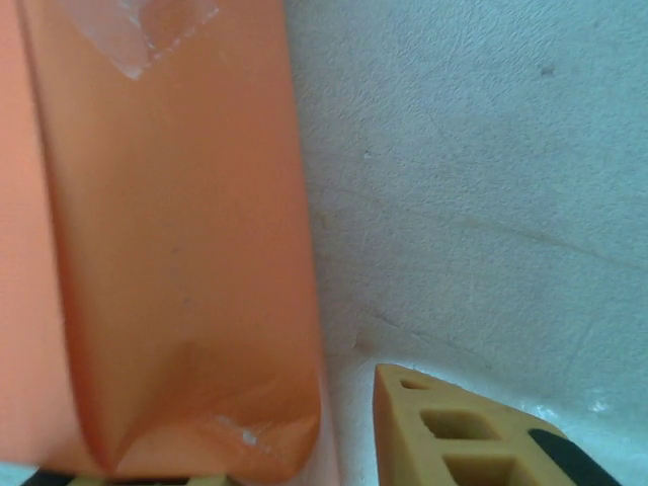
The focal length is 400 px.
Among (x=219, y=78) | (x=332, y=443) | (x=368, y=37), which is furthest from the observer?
(x=332, y=443)

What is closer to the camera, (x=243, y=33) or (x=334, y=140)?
(x=243, y=33)

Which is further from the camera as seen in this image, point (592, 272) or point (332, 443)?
point (332, 443)

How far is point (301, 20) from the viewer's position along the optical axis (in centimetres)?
9.9

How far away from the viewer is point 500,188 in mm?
90

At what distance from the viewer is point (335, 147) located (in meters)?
0.10

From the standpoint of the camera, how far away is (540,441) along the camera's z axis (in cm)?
6.0

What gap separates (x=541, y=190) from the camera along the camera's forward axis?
8.8 centimetres

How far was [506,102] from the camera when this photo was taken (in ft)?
0.28

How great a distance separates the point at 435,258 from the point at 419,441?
4.8cm

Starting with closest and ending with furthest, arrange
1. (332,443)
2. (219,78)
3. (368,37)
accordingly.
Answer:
(219,78) < (368,37) < (332,443)

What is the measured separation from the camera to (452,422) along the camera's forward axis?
73mm

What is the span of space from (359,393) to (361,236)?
0.04 m

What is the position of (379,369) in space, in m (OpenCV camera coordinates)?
(0.013, 0.029, 0.089)

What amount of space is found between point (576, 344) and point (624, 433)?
2.3 centimetres

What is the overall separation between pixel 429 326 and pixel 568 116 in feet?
0.19

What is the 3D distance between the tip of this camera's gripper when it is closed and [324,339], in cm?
2.0

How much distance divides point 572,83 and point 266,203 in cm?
6.8

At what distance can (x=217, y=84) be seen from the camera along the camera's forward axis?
0.233 feet

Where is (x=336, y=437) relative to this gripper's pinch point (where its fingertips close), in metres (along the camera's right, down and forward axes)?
(0.004, 0.025, 0.024)

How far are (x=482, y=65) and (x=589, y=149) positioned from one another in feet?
0.10

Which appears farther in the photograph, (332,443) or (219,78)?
(332,443)

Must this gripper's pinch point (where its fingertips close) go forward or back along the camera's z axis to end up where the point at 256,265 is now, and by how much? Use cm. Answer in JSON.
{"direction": "back", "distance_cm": 2.0}

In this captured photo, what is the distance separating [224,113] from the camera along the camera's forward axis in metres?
0.07

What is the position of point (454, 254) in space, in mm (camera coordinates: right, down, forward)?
(32, 3, 97)

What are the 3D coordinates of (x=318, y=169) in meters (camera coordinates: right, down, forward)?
(-0.001, -0.019, 0.105)

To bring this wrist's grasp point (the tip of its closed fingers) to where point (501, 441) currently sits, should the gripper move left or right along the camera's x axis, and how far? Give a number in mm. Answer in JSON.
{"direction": "right", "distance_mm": 27}
